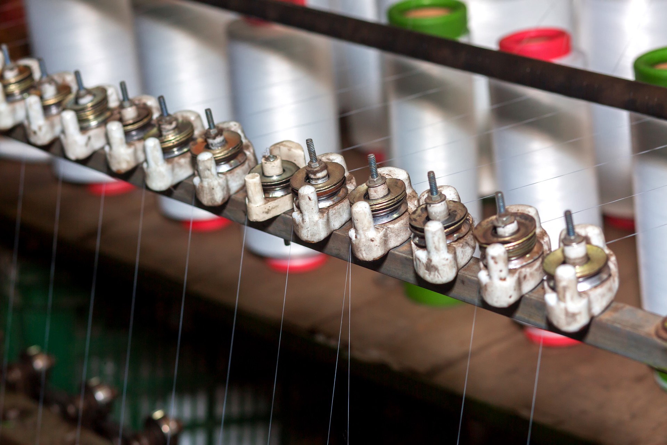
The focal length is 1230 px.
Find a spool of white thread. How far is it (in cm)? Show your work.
Pixel: (282, 99)
Endpoints: (278, 25), (292, 269)
Size in the image = sqrt((292 - 278)^2 + (269 - 25)^2) = 244 px
Physical size: about 24.2 cm
Depth = focal length * physical size / size in the image = 1230 * 24.2 / 244 = 122.0 cm
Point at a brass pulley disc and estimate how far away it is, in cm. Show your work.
Pixel: (582, 269)
Endpoints: (542, 263), (606, 260)
Size in the image = sqrt((606 - 542)^2 + (263 - 260)^2) = 64 px
Physical size: about 3.7 cm
Depth = focal length * physical size / size in the image = 1230 * 3.7 / 64 = 71.1 cm
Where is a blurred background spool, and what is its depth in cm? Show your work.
Pixel: (545, 145)
Endpoints: (534, 31), (563, 346)
Size in the image = sqrt((563 - 534)^2 + (346 - 31)^2) = 316 px
Physical size: about 27.5 cm
Depth = focal length * physical size / size in the image = 1230 * 27.5 / 316 = 107.0 cm
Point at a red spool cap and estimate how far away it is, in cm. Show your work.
Pixel: (538, 43)
Endpoints: (499, 43), (571, 43)
Size in the image = 571 - 499 = 72 px
Physical size: about 6.4 cm
Depth = focal length * physical size / size in the image = 1230 * 6.4 / 72 = 109.3 cm
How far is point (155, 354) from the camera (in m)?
1.341
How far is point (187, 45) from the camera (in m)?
1.304
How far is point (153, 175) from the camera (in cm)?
85.5
